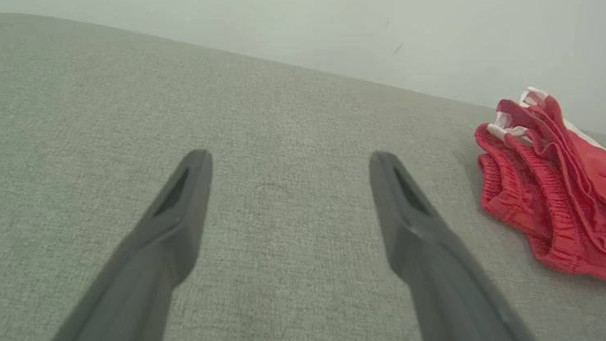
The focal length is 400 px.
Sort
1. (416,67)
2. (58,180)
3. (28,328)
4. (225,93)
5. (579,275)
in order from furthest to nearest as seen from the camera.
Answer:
(416,67) → (225,93) → (579,275) → (58,180) → (28,328)

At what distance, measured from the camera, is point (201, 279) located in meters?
0.202

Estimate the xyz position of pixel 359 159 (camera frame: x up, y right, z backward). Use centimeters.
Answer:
(0.9, 4.4, -30.9)

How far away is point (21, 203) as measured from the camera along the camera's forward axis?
207 mm

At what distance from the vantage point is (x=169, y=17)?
58.5 centimetres

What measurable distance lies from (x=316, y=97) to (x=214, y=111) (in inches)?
4.41

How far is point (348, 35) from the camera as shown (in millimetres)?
623

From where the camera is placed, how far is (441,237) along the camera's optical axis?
80 mm

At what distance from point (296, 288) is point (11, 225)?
6.08 inches

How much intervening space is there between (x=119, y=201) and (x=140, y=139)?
0.060 meters

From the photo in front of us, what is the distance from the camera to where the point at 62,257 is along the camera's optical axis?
0.628 ft

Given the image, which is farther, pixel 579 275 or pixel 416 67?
pixel 416 67

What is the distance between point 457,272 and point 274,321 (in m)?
0.142

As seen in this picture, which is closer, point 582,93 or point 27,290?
point 27,290

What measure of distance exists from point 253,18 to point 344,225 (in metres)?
0.451

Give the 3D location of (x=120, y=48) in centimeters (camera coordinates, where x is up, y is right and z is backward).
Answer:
(12.4, -18.4, -37.8)

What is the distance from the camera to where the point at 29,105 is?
0.269 meters

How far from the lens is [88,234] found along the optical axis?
0.668 feet

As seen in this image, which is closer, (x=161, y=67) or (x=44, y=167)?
(x=44, y=167)

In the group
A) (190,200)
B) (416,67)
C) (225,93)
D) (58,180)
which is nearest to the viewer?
(190,200)

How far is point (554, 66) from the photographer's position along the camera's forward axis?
67.9cm

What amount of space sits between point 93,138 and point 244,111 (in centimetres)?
12.0

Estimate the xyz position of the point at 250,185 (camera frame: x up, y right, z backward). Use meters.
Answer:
(-0.010, -0.034, -0.257)
